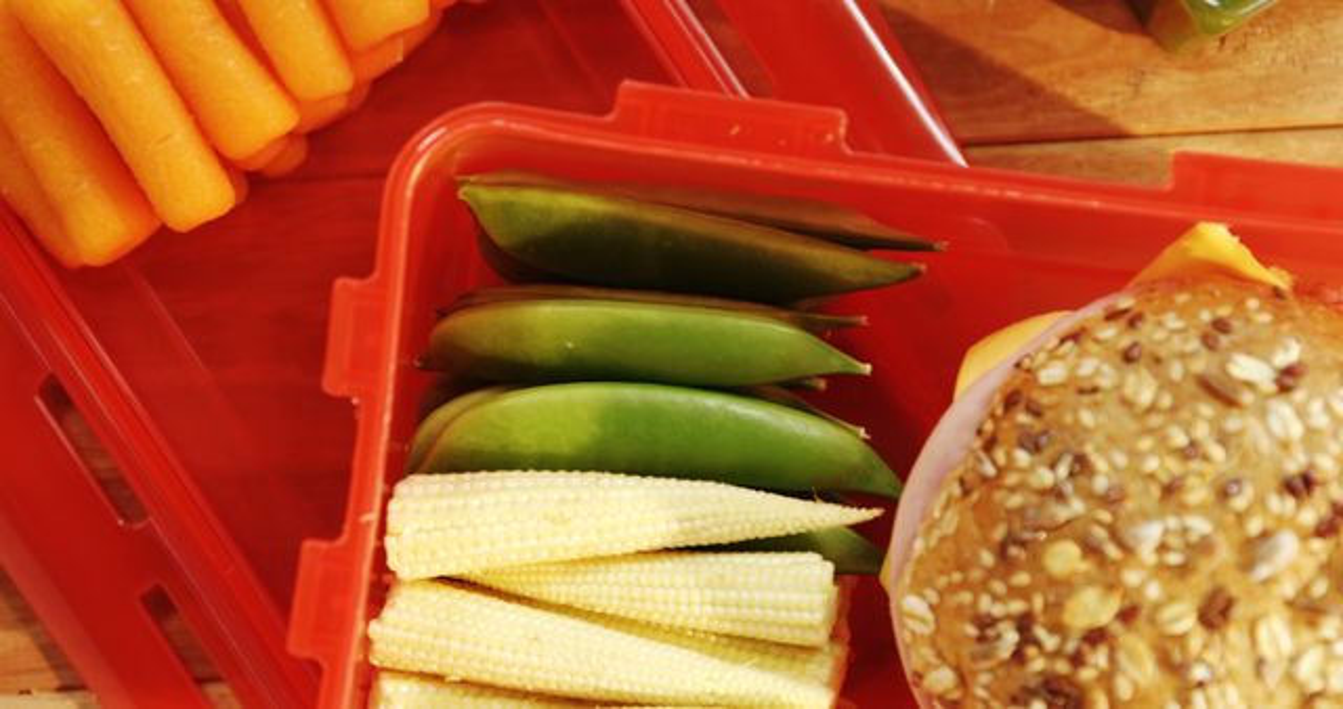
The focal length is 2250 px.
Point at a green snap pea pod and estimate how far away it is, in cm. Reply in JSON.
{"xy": [659, 437], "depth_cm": 34.9}
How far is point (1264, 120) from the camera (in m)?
0.391
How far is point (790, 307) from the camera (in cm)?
36.8
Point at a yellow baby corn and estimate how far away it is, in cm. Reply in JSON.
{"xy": [576, 519], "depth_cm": 33.5}
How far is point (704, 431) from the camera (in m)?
0.350
